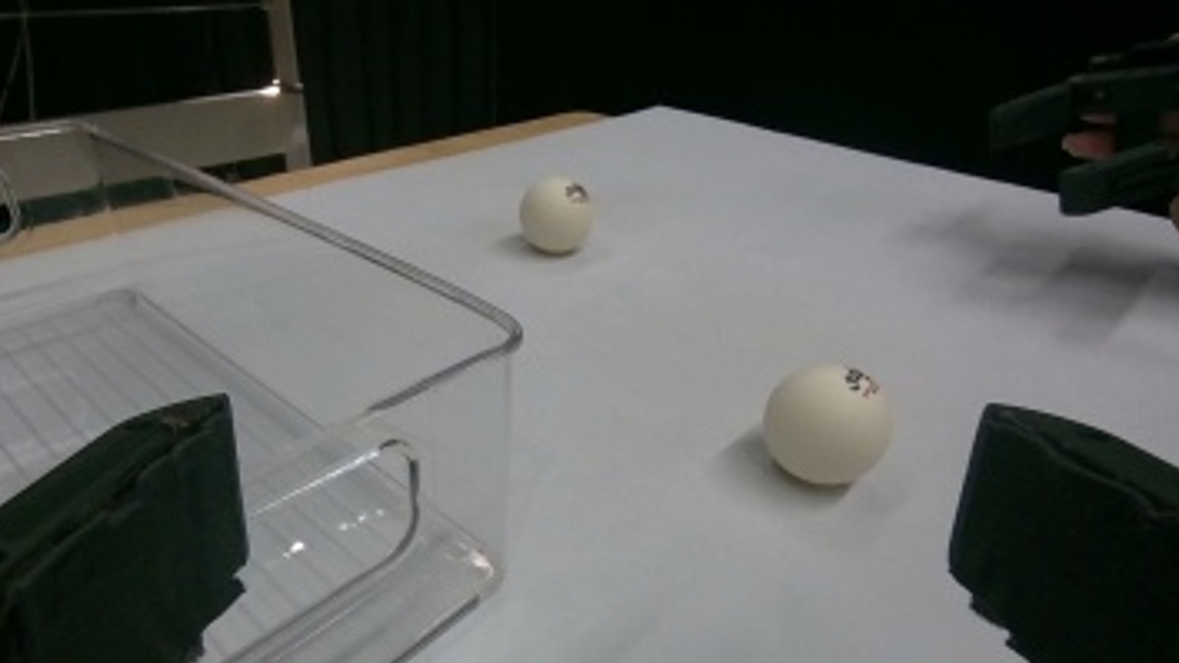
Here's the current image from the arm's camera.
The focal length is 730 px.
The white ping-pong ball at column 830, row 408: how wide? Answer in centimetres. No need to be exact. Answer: About 4 cm.
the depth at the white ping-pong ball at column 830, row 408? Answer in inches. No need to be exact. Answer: About 9 in.
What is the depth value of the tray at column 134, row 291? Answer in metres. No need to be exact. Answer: About 0.33 m.
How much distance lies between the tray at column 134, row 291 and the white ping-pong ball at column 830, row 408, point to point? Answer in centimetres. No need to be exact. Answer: About 30 cm.
